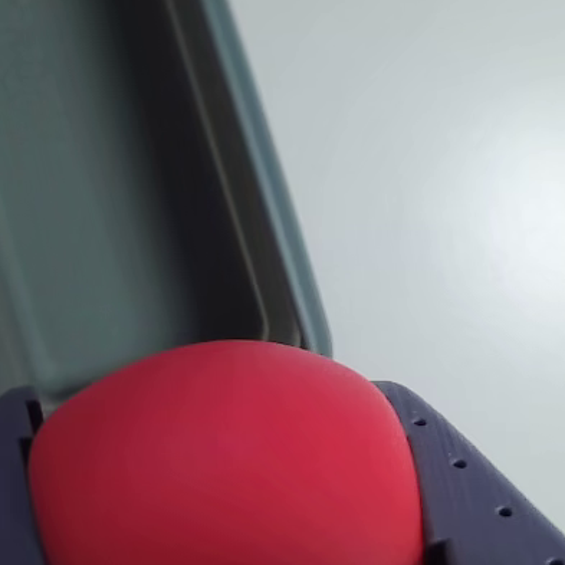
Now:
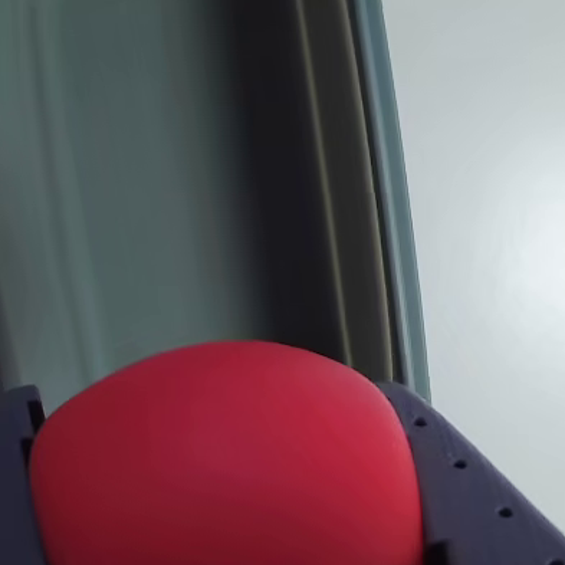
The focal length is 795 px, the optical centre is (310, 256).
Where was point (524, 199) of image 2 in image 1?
[401, 139]
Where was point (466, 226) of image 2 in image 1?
[348, 174]
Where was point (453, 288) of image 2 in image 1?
[345, 234]
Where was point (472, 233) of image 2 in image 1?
[355, 180]
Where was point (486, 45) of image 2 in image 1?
[345, 3]
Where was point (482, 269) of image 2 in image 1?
[370, 212]
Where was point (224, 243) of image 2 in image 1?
[122, 223]
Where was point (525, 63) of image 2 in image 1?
[385, 13]
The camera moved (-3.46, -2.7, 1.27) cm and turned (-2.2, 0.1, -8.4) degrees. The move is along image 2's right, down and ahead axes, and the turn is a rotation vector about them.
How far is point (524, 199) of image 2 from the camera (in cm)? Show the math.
Same point in image 1: (401, 139)
Lens distortion: too large to triangulate
Depth ≈ 26.2 cm
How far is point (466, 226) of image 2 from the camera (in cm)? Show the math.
Same point in image 1: (348, 174)
Lens distortion: small
Without the rotation = (348, 174) rotated by (2.2, -0.1, 8.4) degrees = (361, 150)
Disparity in x = 361 - 466 = -105 px
Pixels from centre = 361 - 310 = 51 px
Depth = (focal length · move right - pixels from centre · move ahead) / disparity = (795 · (-3.46) - 51 · 1.27) / (-105) = (-2750.7 - 64.77) / (-105) = -2815.47 / (-105) = 26.8 cm
